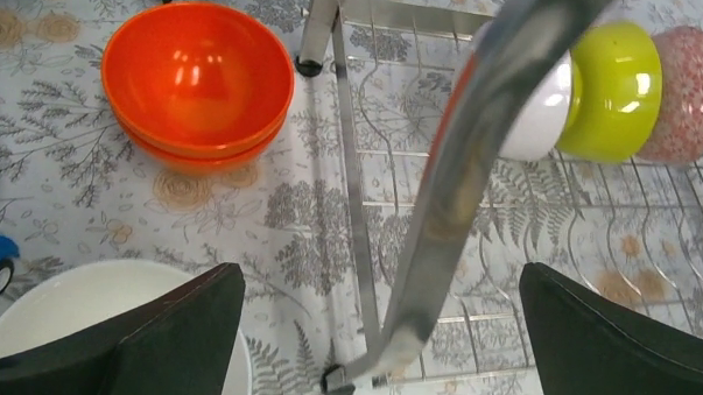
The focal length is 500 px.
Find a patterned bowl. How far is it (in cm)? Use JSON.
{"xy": [693, 99], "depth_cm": 36.9}
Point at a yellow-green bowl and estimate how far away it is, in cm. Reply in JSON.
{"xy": [613, 53], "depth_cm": 35.0}
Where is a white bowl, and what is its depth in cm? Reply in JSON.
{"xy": [96, 291], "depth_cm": 23.2}
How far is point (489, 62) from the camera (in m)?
0.126
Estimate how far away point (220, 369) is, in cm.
12.9
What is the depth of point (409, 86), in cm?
45.8
